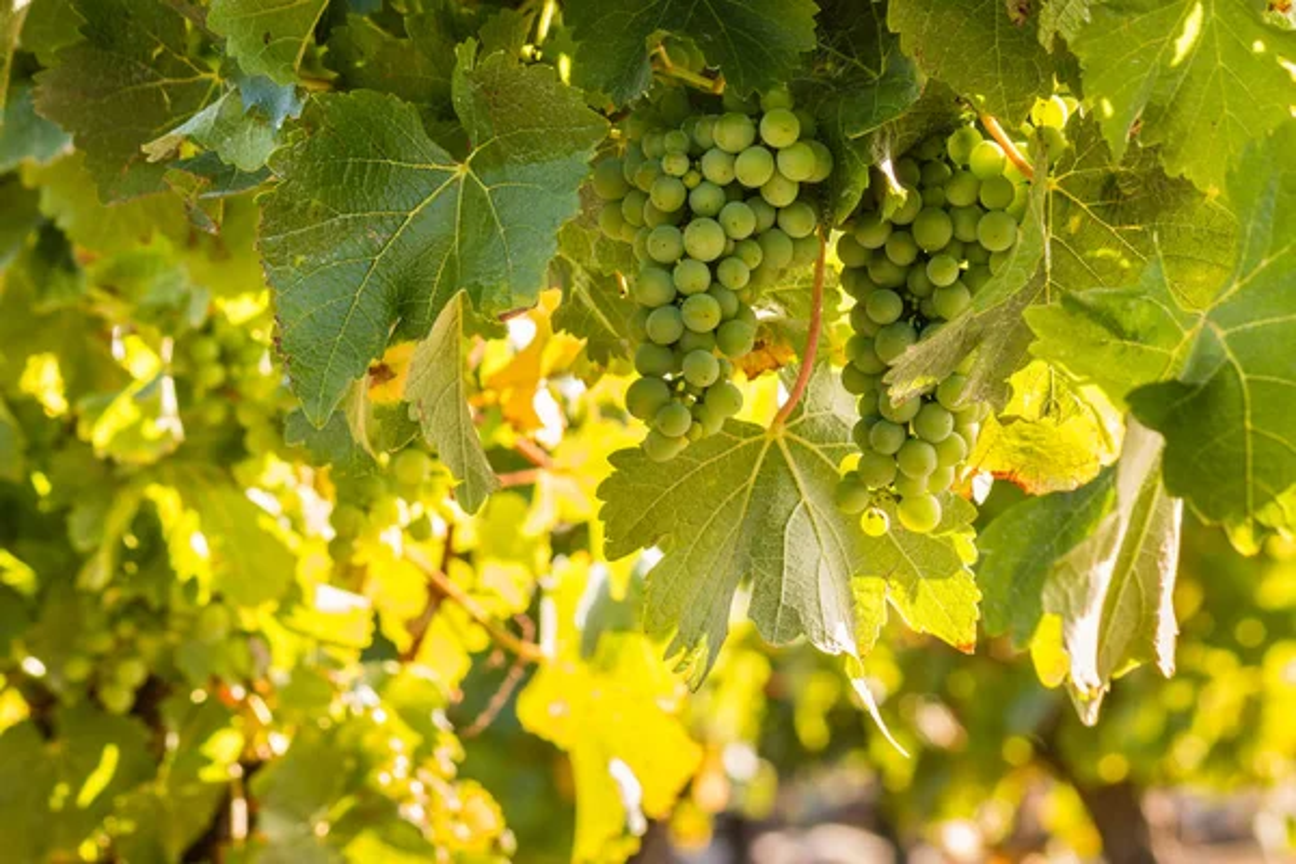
Can you tell how far the grape leaf at (417, 217) is from the camera in centimetres? A rough figure will do. Answer in a sentence.
Answer: It's roughly 94 centimeters from the lens.
Report the depth value at the vine stem at (808, 340). In centimetres, please. A rough figure will do. Answer in a sentence.
Answer: The depth is 101 centimeters.
60 centimeters: is the grape bunch at (914, 307) farther than that from the camera?
Answer: yes
What's the camera depth reading for the spot at pixel (752, 68) in centimetres? A rough figure will do. Tell me briefly.
Answer: Somewhere near 92 centimeters.
Report the point-to-point distance between the grape bunch at (914, 307) and the vine stem at (808, 340). In centimetres, please. A rough figure will do. Tell me briefly.
Answer: Around 7 centimeters, point to point.
